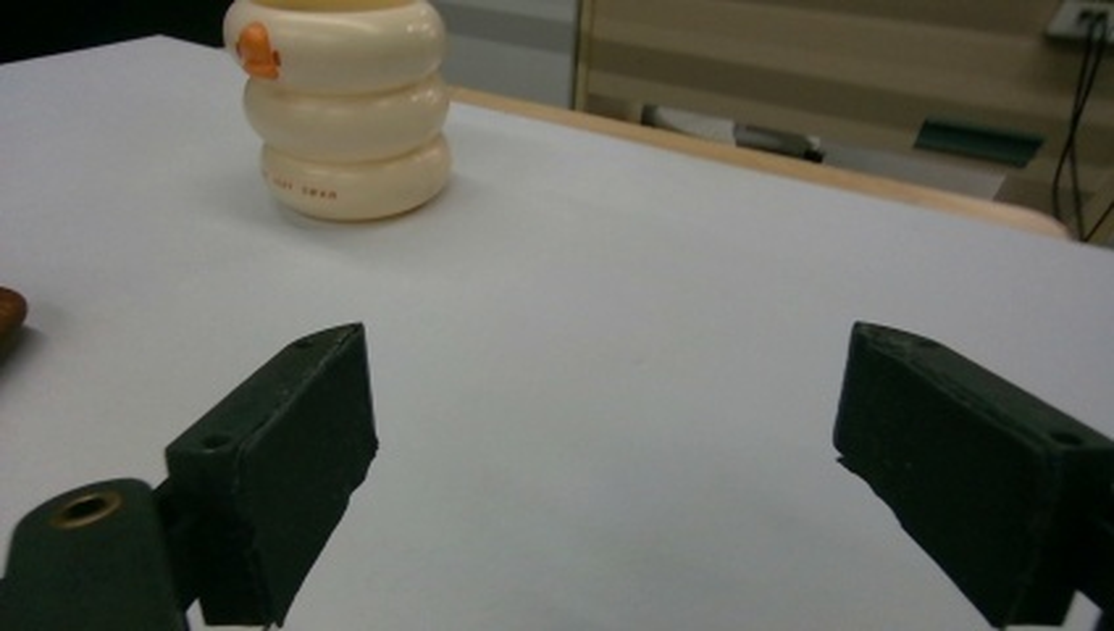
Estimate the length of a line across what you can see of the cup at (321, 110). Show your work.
True size ~ 9.6 cm
Edges: (245, 110), (447, 110)
Apparent size = 447 - 245 = 202 px
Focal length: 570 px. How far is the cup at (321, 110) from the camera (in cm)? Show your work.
Distance from the camera = focal length * true size / apparent size = 570 * 9.6 / 202 = 27.1 cm
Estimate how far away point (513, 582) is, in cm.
15.2
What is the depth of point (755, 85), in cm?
130.5
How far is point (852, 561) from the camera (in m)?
0.16
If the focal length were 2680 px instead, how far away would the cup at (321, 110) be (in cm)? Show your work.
Distance from the camera = focal length * true size / apparent size = 2680 * 9.6 / 202 = 127.4 cm
